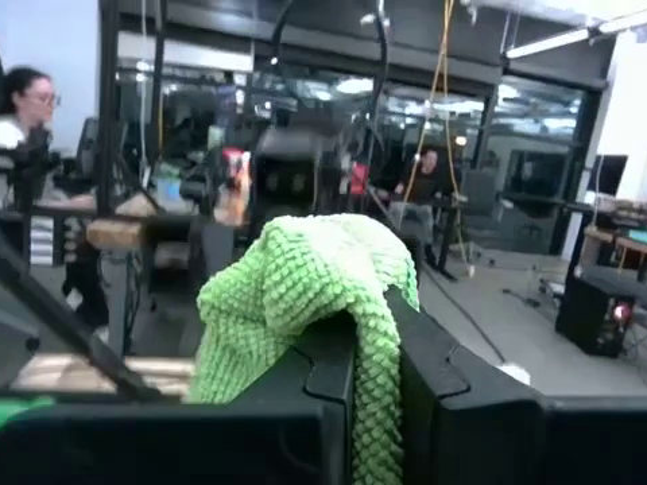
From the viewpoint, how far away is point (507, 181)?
192.63 inches

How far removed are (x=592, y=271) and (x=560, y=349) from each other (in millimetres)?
767

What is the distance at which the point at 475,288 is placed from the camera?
4.128 meters

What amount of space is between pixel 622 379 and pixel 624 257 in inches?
39.94

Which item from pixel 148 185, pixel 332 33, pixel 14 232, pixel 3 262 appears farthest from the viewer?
pixel 332 33

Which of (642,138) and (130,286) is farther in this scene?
(642,138)

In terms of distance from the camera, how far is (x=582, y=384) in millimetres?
2543

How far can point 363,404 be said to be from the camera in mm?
78

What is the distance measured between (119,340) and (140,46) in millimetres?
3341

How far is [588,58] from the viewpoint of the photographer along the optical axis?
4.619 meters

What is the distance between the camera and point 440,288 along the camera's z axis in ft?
13.111

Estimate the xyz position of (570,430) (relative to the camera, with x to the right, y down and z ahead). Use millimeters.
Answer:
(20, 15, 35)

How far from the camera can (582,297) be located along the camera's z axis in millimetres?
3173

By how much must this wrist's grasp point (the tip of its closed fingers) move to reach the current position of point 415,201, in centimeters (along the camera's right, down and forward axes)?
(89.1, -42.1, 417.2)

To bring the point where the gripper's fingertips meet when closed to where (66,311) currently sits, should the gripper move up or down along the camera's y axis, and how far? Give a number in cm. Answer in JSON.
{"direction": "down", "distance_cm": 5.8}

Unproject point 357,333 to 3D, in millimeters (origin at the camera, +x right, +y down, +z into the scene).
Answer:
(6, 17, 83)

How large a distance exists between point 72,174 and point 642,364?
3.485 m

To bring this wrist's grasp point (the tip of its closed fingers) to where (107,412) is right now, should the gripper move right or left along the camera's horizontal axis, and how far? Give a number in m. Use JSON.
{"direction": "left", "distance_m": 0.029}

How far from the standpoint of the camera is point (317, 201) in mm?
311

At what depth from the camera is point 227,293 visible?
0.352 ft

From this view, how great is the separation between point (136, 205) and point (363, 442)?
6.065 ft

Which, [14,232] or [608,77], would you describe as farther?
[608,77]

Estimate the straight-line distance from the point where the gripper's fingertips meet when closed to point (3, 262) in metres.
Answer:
0.481

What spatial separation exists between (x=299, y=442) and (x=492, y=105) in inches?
201.71

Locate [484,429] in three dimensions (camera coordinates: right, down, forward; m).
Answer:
(0.017, 0.020, 0.046)

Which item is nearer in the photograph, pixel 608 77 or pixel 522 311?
pixel 522 311

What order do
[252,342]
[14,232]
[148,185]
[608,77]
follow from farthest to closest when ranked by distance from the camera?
[608,77]
[148,185]
[14,232]
[252,342]
